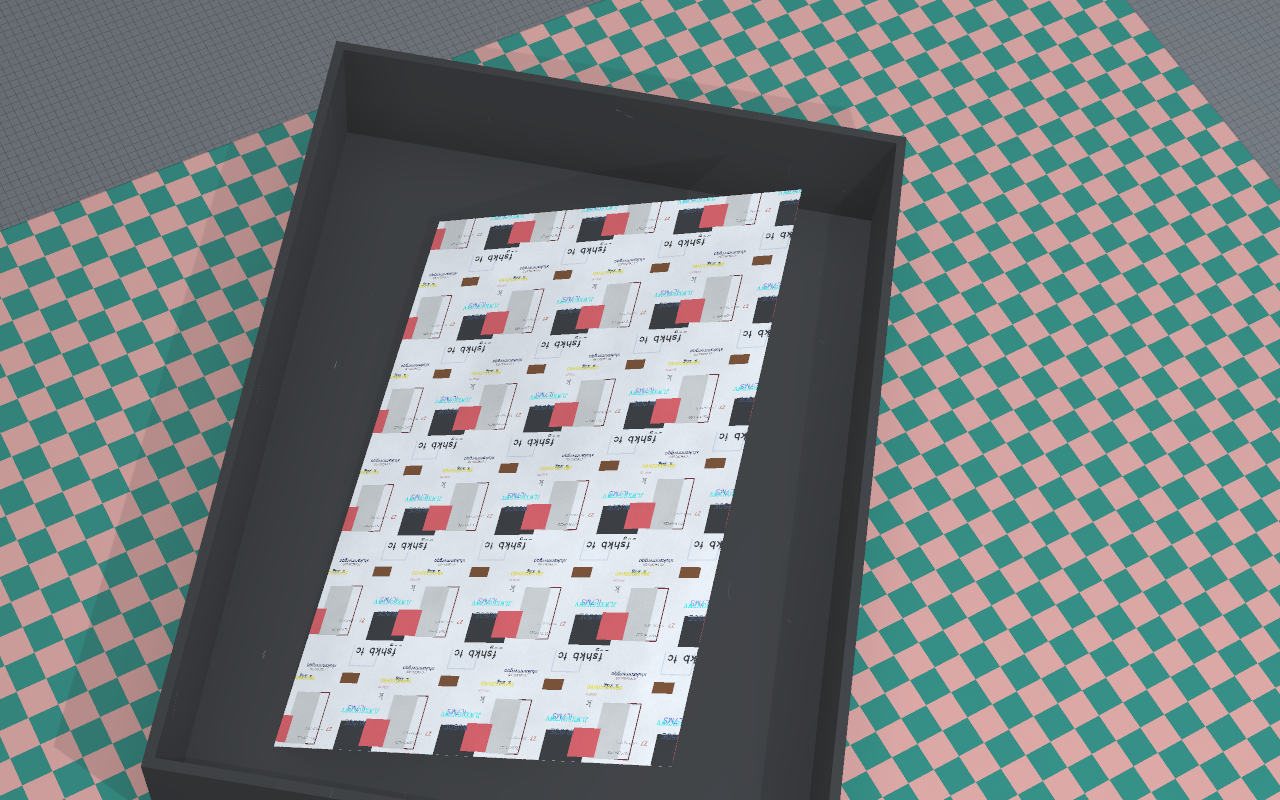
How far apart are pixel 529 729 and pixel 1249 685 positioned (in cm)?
37.1

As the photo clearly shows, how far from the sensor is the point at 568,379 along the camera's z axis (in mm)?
1059

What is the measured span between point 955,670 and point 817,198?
0.896ft

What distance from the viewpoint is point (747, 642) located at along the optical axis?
1068 mm

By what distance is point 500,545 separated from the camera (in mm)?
1023

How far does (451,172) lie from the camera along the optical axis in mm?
1188

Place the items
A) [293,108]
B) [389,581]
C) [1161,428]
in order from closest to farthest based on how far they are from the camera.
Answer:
[389,581]
[1161,428]
[293,108]

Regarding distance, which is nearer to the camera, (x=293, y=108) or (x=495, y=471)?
(x=495, y=471)

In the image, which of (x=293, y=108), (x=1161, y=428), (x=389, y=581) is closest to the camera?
(x=389, y=581)

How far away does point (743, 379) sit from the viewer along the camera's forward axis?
3.317ft

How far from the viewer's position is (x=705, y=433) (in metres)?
1.00

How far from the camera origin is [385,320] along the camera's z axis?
1.14 m

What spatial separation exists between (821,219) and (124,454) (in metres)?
0.39

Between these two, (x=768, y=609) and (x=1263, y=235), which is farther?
(x=1263, y=235)

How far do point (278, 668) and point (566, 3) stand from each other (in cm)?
122.8

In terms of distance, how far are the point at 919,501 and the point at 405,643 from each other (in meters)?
0.28

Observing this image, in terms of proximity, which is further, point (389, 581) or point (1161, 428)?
point (1161, 428)

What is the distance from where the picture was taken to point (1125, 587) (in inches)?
43.47

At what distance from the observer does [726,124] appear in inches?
44.91

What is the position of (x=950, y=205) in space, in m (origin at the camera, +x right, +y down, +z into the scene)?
(0.172, -0.108, 1.210)

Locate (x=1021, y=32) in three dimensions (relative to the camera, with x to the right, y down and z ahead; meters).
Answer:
(0.222, -0.214, 1.275)

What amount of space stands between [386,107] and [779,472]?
288 millimetres

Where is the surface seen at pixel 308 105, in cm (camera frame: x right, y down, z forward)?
(-31.2, -27.7, 206.2)
